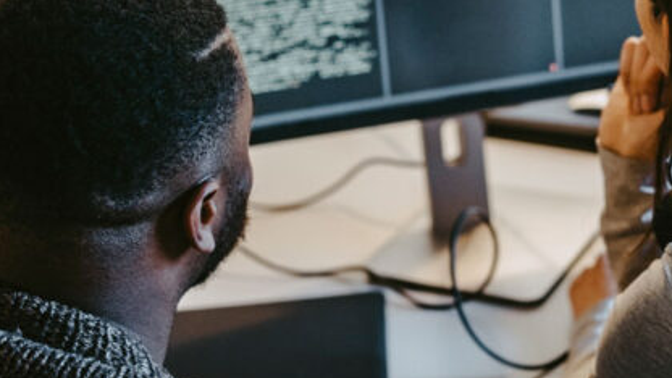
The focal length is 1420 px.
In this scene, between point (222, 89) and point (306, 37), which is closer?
point (222, 89)

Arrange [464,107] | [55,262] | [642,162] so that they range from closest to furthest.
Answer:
[55,262] < [642,162] < [464,107]

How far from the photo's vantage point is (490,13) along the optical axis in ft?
4.68

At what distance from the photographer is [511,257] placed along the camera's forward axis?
1.50 m

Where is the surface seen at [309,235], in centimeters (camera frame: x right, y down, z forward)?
(-3, 5, 159)

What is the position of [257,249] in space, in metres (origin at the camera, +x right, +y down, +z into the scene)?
(-0.08, 0.07, 1.57)

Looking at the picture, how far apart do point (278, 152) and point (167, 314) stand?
0.92 metres

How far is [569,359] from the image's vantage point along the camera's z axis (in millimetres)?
1270

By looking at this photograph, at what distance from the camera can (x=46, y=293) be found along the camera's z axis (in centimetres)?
84

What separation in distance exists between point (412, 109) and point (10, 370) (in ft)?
2.46

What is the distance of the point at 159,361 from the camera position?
87 cm

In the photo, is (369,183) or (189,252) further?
(369,183)

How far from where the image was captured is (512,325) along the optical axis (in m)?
1.40

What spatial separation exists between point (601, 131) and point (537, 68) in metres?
0.21

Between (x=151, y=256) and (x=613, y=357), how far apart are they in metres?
0.36

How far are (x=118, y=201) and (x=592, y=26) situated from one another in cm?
76

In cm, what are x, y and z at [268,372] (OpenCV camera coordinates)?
(-6, 16, 129)

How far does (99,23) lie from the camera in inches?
31.3

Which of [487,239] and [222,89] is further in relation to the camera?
[487,239]

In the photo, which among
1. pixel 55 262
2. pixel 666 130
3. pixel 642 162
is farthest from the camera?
pixel 642 162

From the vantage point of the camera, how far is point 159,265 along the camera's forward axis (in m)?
0.86

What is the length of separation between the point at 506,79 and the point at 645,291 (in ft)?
1.67

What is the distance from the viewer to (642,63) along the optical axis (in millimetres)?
1237
